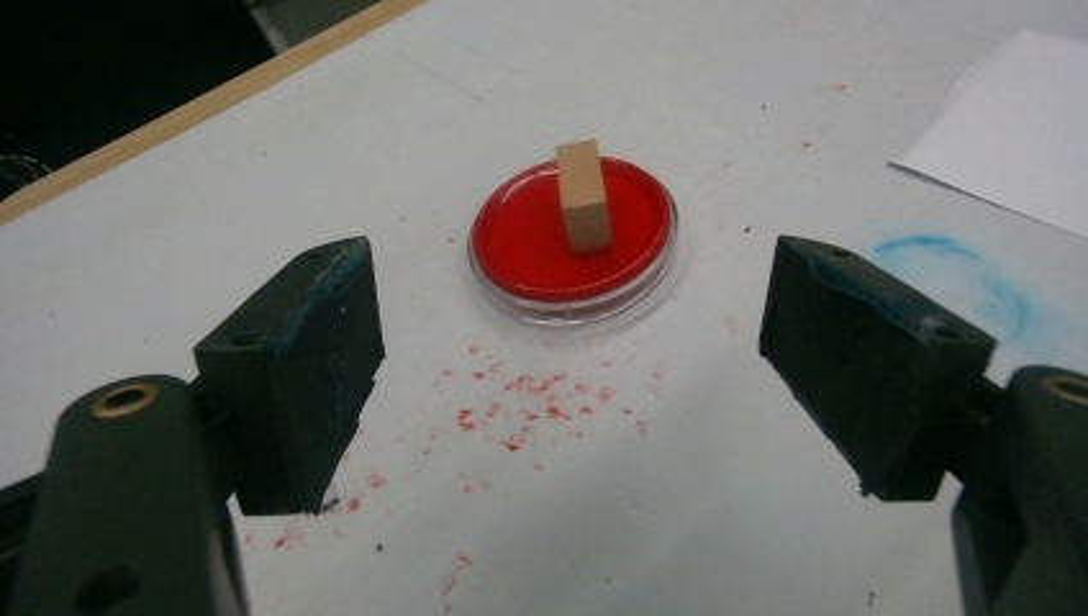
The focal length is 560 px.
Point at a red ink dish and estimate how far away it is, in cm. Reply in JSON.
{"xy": [560, 288], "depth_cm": 19.1}
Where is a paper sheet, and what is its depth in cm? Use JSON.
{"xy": [1002, 147], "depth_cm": 20.9}
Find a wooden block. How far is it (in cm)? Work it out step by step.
Pixel: (583, 198)
Endpoints: (574, 145), (592, 249)
Apparent size = √((592 − 574)² + (249 − 145)²) = 106 px
Physical size ≈ 3.8 cm
Distance from the camera = focal length × physical size ÷ apparent size = 560 × 3.8 ÷ 106 = 20.1 cm
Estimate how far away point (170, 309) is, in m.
0.251
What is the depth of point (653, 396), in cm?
17.6
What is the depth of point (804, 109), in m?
0.248
